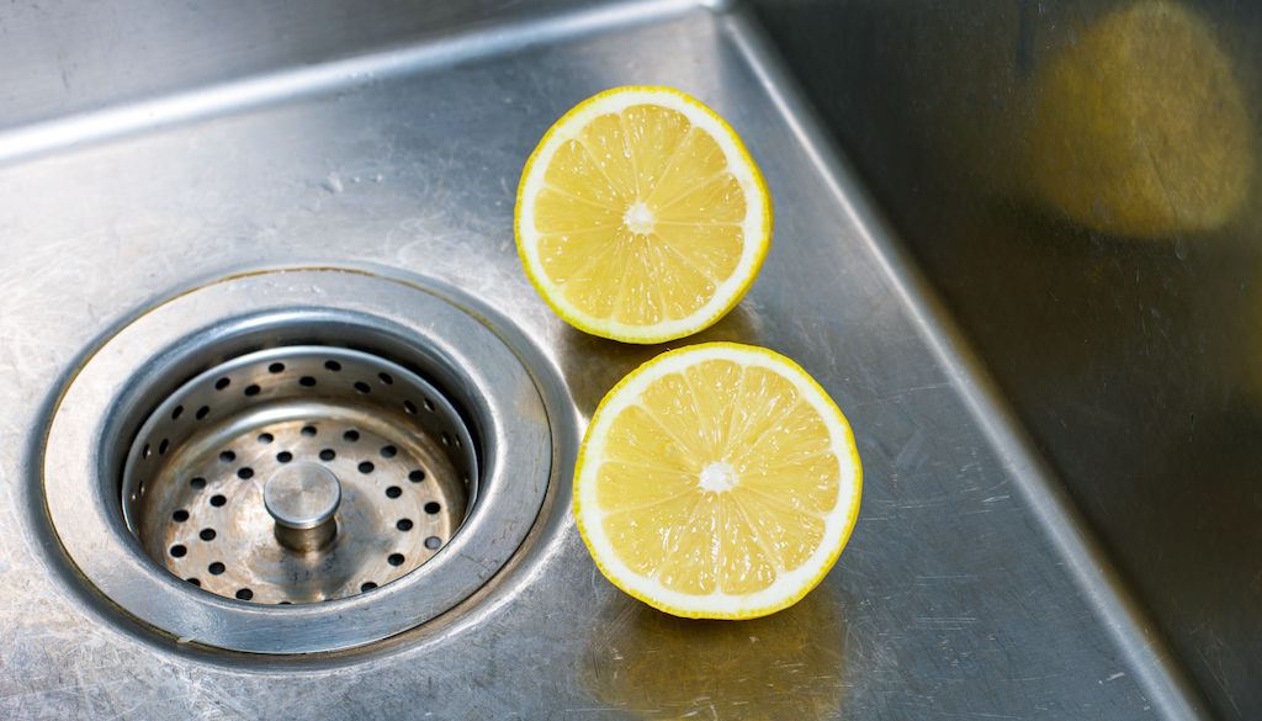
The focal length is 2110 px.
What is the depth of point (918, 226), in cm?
49.5
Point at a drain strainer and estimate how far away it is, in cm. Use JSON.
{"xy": [297, 462], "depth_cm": 47.9}
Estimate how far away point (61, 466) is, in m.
0.44
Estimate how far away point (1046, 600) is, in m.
0.43
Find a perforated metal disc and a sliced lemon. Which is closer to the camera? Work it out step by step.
Perforated metal disc: at (290, 429), depth ≈ 49.7 cm
Sliced lemon: at (719, 482), depth ≈ 42.3 cm
Depths: 42.3 < 49.7
Closer: sliced lemon
